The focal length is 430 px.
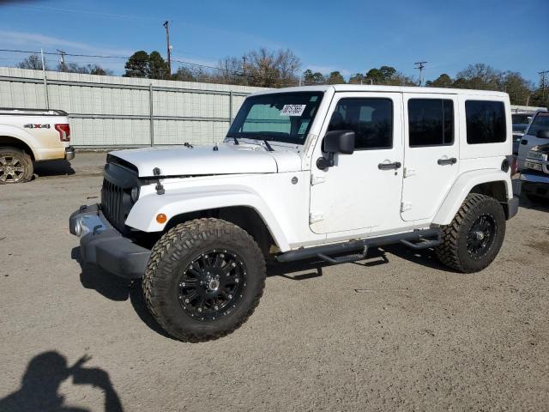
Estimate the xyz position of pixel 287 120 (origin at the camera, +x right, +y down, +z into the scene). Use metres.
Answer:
(0.13, -0.80, 4.09)

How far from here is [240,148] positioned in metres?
4.18

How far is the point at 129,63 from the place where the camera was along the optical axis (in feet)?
140

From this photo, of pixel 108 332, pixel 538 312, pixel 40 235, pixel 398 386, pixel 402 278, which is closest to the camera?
pixel 398 386

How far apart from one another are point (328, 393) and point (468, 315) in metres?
1.88

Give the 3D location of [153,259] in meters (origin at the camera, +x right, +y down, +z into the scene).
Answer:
(-0.86, 0.38, 3.11)

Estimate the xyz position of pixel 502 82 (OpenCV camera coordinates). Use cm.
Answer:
(2248, -1215, 4281)

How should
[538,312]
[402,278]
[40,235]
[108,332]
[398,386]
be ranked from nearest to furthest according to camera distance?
[398,386], [108,332], [538,312], [402,278], [40,235]

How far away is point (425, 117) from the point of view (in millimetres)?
4438

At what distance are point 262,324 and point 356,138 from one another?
1876 mm

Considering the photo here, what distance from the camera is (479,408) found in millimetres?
2711

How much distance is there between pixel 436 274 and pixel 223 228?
2.92 meters

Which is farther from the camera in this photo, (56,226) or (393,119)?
(56,226)

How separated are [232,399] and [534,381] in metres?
2.09

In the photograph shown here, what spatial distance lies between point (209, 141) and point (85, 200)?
11.1m

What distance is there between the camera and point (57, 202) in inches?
309

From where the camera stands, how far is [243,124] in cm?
479

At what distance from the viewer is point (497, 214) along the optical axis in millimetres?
4977

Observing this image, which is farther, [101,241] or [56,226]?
[56,226]

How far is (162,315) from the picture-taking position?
3139 mm

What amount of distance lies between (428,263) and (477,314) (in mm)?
1403

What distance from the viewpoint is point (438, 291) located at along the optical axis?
4.54 meters

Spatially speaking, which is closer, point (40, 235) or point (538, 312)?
point (538, 312)
